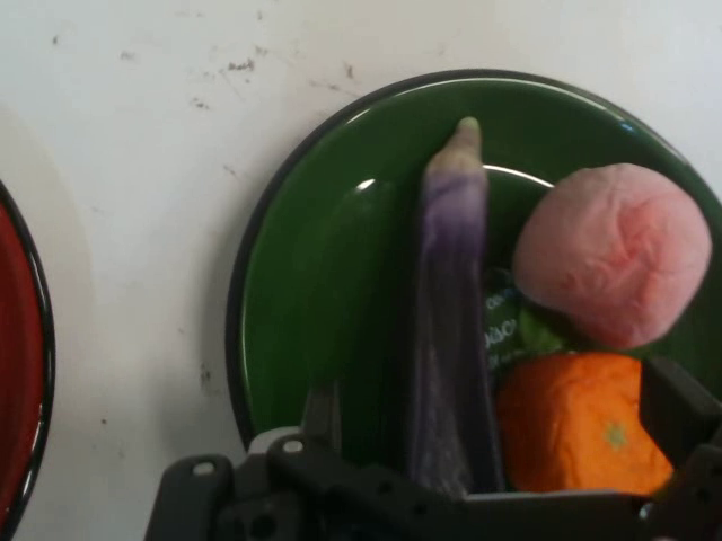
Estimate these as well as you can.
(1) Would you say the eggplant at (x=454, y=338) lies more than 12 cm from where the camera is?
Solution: Yes
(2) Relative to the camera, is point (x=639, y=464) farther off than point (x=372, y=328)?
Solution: No
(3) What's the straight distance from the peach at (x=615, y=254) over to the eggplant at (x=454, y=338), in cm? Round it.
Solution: 6 cm
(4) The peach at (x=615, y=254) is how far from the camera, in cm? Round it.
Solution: 25 cm
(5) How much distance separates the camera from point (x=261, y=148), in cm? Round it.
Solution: 29 cm
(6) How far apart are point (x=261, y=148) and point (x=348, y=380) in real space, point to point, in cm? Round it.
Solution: 11 cm
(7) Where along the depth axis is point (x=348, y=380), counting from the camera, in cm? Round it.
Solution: 27 cm
